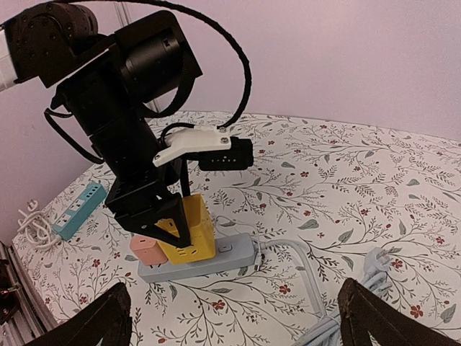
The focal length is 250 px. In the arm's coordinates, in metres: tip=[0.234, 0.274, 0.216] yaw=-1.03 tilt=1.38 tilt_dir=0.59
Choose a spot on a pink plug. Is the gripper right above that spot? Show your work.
Pink plug: at (146, 251)
Where the gripper would land: below the image
Gap right in the image ≈ -0.151 m
Gap up in the image ≈ 0.142 m
Image right, in the arm's axes = (cos(yaw), sin(yaw)) = (cos(-1.03), sin(-1.03)) = (0.515, -0.857)
Image up, in the arm's axes = (-sin(yaw), cos(yaw)) = (0.857, 0.515)
Move = gap right × image right + gap up × image up = -0.151 × (0.515, -0.857) + 0.142 × (0.857, 0.515) = (0.044, 0.203) m
Goal = tip + move = (0.234, 0.274) + (0.044, 0.203) = (0.278, 0.477) m
Length of the move = √(0.044² + 0.203²) = 0.208 m
Lined up (within 0.02 m)? 0.208 ≥ 0.02, so no
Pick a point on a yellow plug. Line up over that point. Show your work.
Yellow plug: at (193, 232)
Where the gripper would land: below the image
Gap right in the image ≈ -0.066 m
Gap up in the image ≈ 0.129 m
Image right, in the arm's axes = (cos(yaw), sin(yaw)) = (cos(-1.03), sin(-1.03)) = (0.515, -0.857)
Image up, in the arm's axes = (-sin(yaw), cos(yaw)) = (0.857, 0.515)
Move = gap right × image right + gap up × image up = -0.066 × (0.515, -0.857) + 0.129 × (0.857, 0.515) = (0.077, 0.123) m
Goal = tip + move = (0.234, 0.274) + (0.077, 0.123) = (0.311, 0.397) m
Length of the move = √(0.077² + 0.123²) = 0.145 m
Lined up before moving (within 0.02 m)? 0.145 ≥ 0.02, so no
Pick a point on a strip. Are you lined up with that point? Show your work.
Strip: at (232, 256)
Where the gripper would land: below the image
Gap right in the image ≈ -0.040 m
Gap up in the image ≈ 0.145 m
Image right, in the arm's axes = (cos(yaw), sin(yaw)) = (cos(-1.03), sin(-1.03)) = (0.515, -0.857)
Image up, in the arm's axes = (-sin(yaw), cos(yaw)) = (0.857, 0.515)
Move = gap right × image right + gap up × image up = -0.040 × (0.515, -0.857) + 0.145 × (0.857, 0.515) = (0.104, 0.109) m
Goal = tip + move = (0.234, 0.274) + (0.104, 0.109) = (0.338, 0.383) m
Length of the move = √(0.104² + 0.109²) = 0.151 m
Lined up (within 0.02 m)? 0.151 ≥ 0.02, so no
